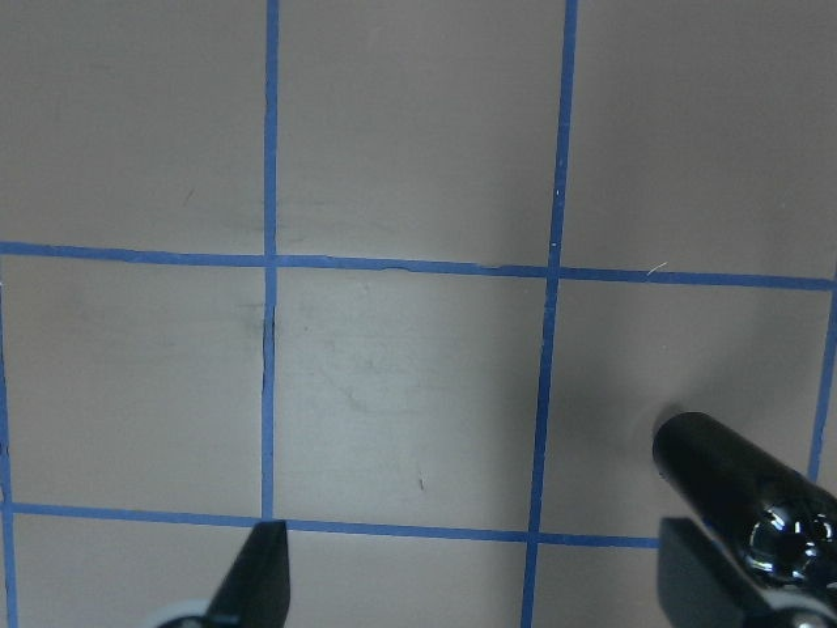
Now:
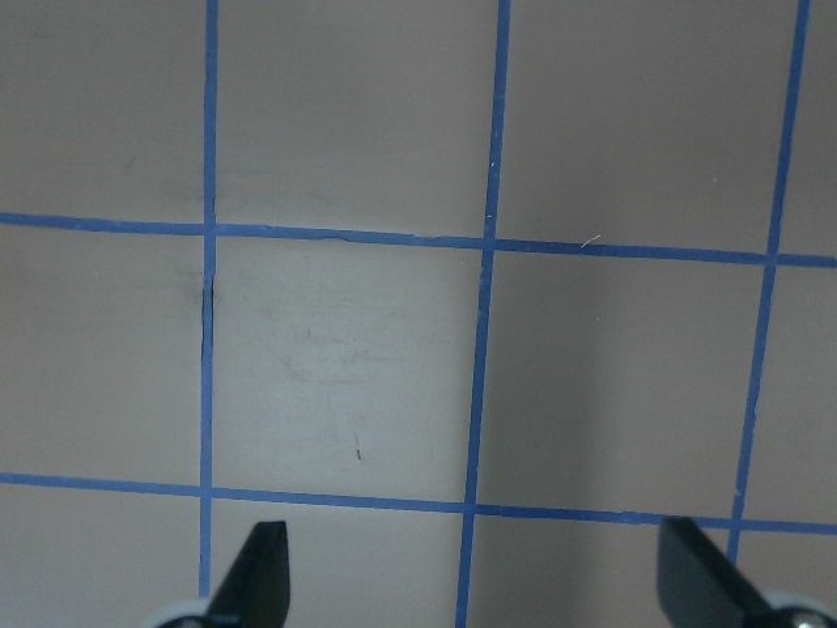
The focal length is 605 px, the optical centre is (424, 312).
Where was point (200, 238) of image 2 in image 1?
[261, 270]
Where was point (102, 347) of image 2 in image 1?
[162, 380]
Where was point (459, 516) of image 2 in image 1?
[523, 544]
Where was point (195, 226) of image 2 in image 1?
[256, 258]
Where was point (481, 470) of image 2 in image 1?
[545, 499]
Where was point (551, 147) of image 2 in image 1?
[617, 174]
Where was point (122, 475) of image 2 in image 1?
[182, 507]
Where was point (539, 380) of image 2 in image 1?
[604, 408]
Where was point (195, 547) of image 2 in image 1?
hidden
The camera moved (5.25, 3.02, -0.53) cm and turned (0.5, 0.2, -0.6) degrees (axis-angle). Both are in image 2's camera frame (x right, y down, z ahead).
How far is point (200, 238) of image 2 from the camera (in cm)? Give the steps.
Same point in image 1: (261, 270)
Lens distortion: small
Corrected for the turn = (261, 270) rotated by (-0.5, -0.2, 0.6) degrees = (259, 274)
Parallax in x = 259 − 200 = 59 px
Pixels from centre = 259 − 424 = -165 px
Depth = (focal length × move right − pixels from centre × move ahead) / parallax = (605 × 5.25 − (-165) × (-0.53)) / 59 = (3176.25 − 87.45) / 59 = 3088.8 / 59 = 52.4 cm
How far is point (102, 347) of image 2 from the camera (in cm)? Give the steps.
Same point in image 1: (162, 380)
Lens distortion: small
Corrected for the turn = (162, 380) rotated by (-0.5, -0.2, 0.6) degrees = (158, 383)
Parallax in x = 158 − 102 = 56 px
Pixels from centre = 158 − 424 = -266 px
Depth = (focal length × move right − pixels from centre × move ahead) / parallax = (605 × 5.25 − (-266) × (-0.53)) / 56 = (3176.25 − 140.98) / 56 = 3035.27 / 56 = 54.2 cm
